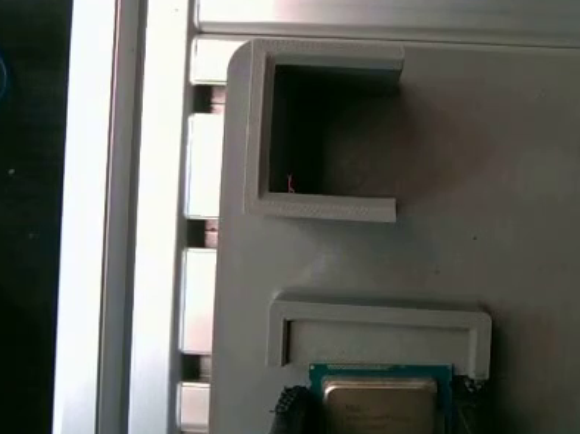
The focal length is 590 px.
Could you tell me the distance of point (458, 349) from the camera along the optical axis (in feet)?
0.50

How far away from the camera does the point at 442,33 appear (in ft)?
0.55

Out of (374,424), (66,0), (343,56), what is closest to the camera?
(343,56)

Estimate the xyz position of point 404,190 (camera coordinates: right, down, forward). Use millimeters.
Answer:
(32, -8, 163)

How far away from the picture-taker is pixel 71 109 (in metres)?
0.18

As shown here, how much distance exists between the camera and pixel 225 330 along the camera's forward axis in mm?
172

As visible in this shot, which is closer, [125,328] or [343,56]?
[343,56]

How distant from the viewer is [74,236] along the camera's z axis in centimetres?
18.2

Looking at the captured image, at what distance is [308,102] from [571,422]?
4.59 inches

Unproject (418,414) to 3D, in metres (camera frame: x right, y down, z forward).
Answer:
(0.033, 0.050, 0.150)

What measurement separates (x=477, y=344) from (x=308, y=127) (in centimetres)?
7.4

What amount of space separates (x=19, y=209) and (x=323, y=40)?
1.05 meters

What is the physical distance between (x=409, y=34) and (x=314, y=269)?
7.5cm

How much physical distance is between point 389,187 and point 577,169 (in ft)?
0.17

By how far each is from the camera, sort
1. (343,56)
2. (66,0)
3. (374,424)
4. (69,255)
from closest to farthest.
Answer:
(343,56)
(374,424)
(69,255)
(66,0)

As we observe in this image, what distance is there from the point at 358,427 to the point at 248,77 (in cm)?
9.8

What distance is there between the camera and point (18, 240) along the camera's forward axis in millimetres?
1095

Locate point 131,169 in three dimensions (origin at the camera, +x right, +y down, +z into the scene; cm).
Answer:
(-4.7, -1.4, 18.0)

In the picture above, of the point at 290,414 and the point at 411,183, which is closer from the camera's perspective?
the point at 290,414

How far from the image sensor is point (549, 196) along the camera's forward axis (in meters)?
0.16

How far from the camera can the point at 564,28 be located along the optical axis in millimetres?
162

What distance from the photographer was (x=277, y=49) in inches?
5.04
